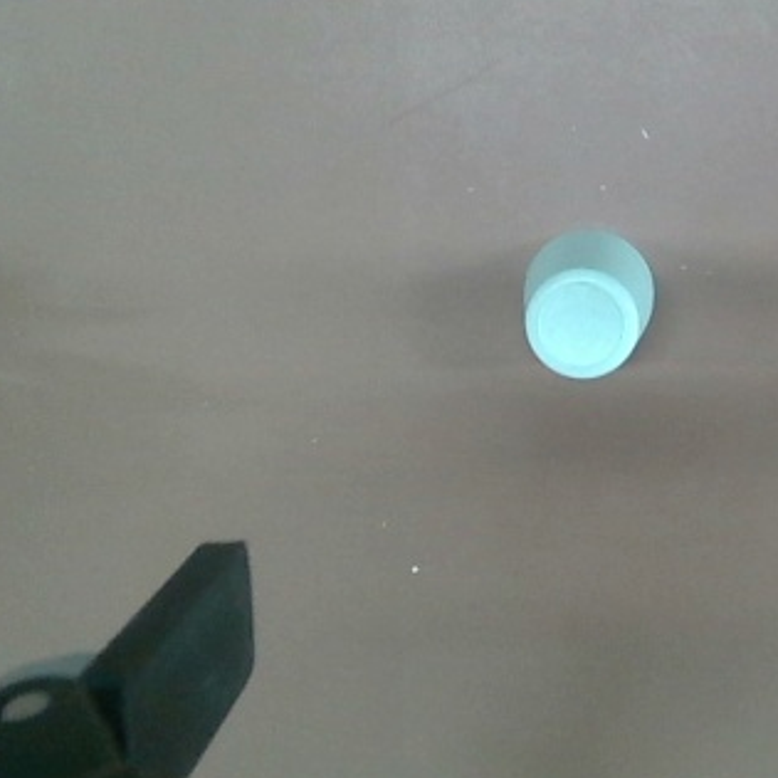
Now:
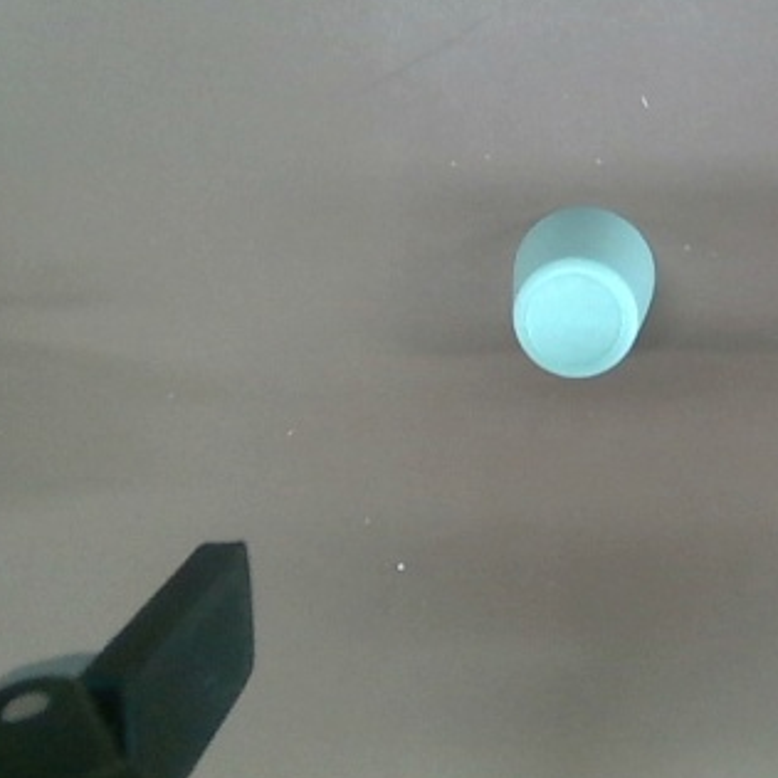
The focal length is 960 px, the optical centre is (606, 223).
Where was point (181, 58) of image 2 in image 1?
[225, 92]
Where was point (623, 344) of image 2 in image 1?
[625, 348]
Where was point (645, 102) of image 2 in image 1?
[645, 134]
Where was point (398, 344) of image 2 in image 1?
[417, 357]
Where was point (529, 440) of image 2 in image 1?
[537, 448]
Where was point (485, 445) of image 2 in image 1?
[495, 453]
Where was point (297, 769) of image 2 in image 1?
[311, 771]
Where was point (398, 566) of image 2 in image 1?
[412, 570]
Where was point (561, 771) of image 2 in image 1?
[564, 773]
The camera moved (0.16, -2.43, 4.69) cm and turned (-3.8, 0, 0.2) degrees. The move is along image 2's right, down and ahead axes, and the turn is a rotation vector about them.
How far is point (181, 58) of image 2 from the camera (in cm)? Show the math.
Same point in image 1: (225, 92)
Lens distortion: small
Corrected for the turn = (225, 92) rotated by (3.8, 0, -0.2) degrees = (220, 28)
Disparity in x = 220 − 181 = 39 px
Pixels from centre = 220 − 606 = -386 px
Depth = (focal length × move right − pixels from centre × move ahead) ÷ disparity = (960 × 0.16 − (-386) × 4.69) ÷ 39 = (153.6 − (-1810.34)) ÷ 39 = 1963.94 ÷ 39 = 50.4 cm
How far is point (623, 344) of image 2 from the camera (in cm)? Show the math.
Same point in image 1: (625, 348)
Lens distortion: small
Corrected for the turn = (625, 348) rotated by (3.8, 0, -0.2) degrees = (625, 284)
Disparity in y = 284 − 344 = -60 px
Pixels from centre = 284 − 223 = 61 px
Depth = (focal length × move down − pixels from centre × move ahead) ÷ disparity = (960 × (-2.43) − 61 × 4.69) ÷ (-60) = (-2332.8 − 286.09) ÷ (-60) = -2618.89 ÷ (-60) = 43.6 cm
